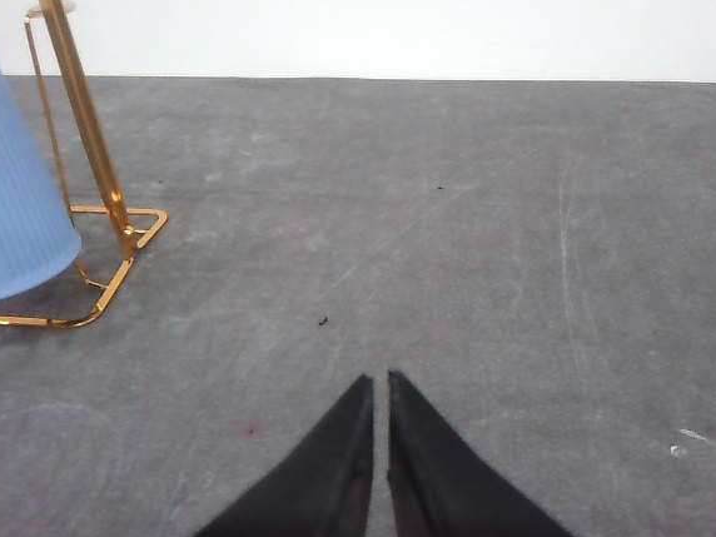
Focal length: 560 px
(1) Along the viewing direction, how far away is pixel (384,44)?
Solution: About 66.0 cm
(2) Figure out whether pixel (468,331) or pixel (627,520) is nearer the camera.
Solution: Pixel (627,520)
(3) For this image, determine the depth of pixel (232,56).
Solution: About 68.2 cm
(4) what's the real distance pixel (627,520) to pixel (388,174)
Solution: About 31.4 cm
